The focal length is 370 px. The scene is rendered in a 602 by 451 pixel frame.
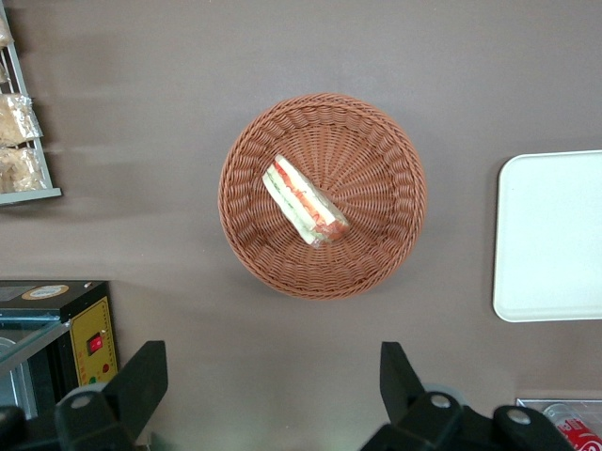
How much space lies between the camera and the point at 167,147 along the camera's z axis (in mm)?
568

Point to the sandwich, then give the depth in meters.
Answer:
[303, 199], 0.474 meters

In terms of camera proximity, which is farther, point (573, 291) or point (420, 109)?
point (573, 291)

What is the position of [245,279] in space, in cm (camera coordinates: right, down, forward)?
(-9.6, 8.2, 60.6)

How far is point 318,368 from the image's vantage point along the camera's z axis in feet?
2.07

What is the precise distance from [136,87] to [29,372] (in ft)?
1.42

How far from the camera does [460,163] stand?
1.798 feet

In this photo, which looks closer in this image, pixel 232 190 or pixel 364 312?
pixel 232 190

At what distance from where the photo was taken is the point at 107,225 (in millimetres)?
600

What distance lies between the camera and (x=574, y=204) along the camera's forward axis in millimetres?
549

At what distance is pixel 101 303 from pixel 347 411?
459 mm

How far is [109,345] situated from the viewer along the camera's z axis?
61.3 centimetres

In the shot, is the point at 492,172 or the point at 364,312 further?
the point at 364,312

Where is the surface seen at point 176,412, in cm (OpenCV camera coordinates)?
(-23.4, 33.6, 66.7)

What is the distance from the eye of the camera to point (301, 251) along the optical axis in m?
0.58

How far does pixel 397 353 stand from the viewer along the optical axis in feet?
0.44

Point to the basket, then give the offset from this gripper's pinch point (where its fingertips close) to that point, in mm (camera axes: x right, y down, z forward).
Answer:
(376,151), offset (120, -168, 372)

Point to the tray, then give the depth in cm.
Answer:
(550,236), 56.1 cm

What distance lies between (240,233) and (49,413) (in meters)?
0.45

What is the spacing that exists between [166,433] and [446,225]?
0.62 m
